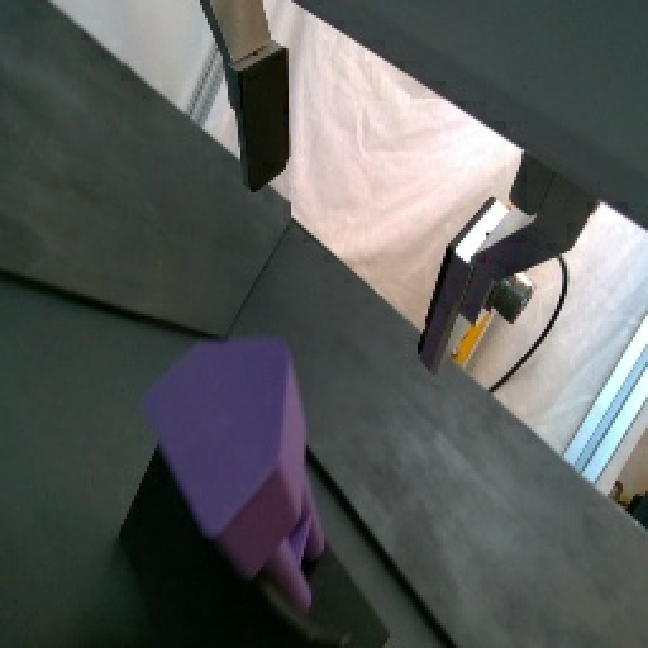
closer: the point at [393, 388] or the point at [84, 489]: The point at [84, 489].
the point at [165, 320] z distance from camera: 44 cm.
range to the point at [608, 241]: 50 cm.
